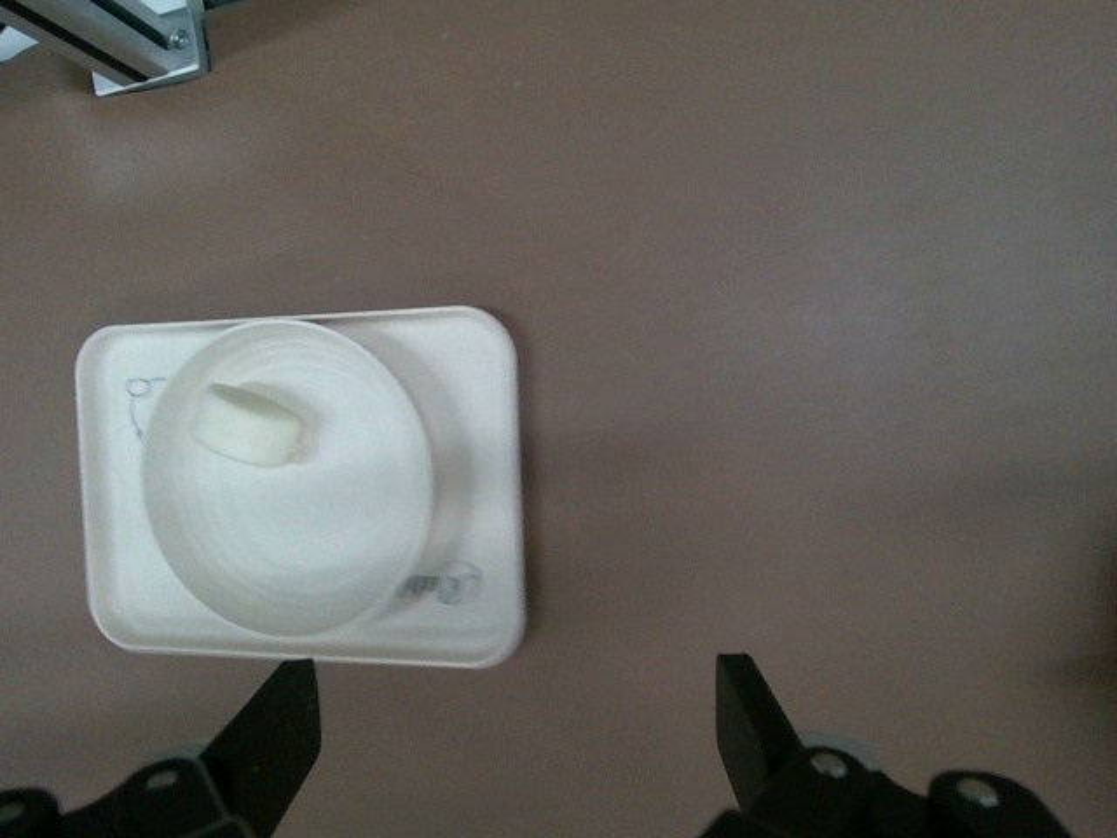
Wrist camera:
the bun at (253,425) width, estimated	1.6 inches
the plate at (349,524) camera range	17.0 inches
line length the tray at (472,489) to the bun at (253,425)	5.3 inches
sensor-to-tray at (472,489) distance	16.4 inches
